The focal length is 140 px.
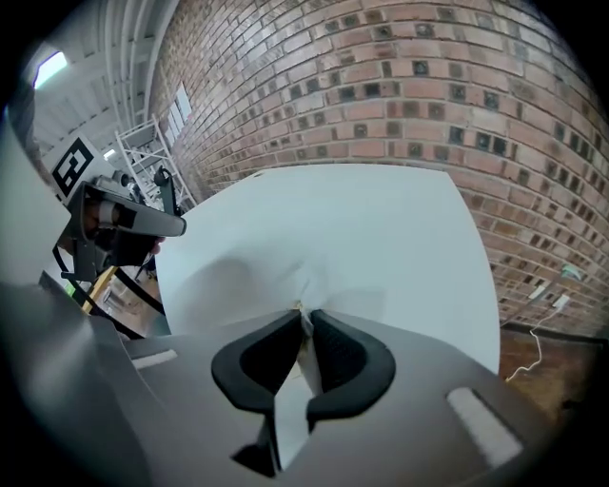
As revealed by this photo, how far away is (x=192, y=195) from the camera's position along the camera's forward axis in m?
1.86

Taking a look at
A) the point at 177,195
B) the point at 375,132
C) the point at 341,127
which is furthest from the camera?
the point at 177,195

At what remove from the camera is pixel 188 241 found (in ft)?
0.94

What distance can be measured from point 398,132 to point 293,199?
367mm

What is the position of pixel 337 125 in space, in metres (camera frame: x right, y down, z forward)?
(0.102, -0.380, 0.397)

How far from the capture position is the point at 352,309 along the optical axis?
11.8cm

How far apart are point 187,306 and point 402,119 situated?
618mm

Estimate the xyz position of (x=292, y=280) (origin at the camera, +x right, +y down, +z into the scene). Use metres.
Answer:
(-0.016, 0.045, 0.156)

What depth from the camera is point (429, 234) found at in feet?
0.51

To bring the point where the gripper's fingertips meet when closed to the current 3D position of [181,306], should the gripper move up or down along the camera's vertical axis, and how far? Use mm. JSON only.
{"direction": "down", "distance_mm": 41}

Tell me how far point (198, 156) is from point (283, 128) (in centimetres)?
108.5

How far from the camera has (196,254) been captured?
9.35 inches

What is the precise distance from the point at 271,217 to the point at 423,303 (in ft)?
0.88

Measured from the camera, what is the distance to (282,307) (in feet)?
0.45

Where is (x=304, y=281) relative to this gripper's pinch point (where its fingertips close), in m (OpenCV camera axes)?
(0.005, -0.008, 0.047)

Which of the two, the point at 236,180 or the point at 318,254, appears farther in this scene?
the point at 236,180

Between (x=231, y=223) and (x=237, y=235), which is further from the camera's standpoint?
(x=231, y=223)

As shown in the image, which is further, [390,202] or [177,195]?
[177,195]

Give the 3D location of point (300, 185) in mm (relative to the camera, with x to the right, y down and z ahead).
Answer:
(-18, -151, 381)

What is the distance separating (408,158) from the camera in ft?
1.13

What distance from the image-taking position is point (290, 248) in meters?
0.20

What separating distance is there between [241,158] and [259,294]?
34.89 inches

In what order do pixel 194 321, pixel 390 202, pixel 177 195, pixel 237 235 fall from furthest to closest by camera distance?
pixel 177 195 → pixel 237 235 → pixel 390 202 → pixel 194 321

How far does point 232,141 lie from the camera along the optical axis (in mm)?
696

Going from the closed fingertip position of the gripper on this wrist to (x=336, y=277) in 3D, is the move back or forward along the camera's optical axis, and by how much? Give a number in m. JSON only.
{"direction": "forward", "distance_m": 0.041}

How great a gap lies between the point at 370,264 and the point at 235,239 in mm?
224

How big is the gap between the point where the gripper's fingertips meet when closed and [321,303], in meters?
0.04
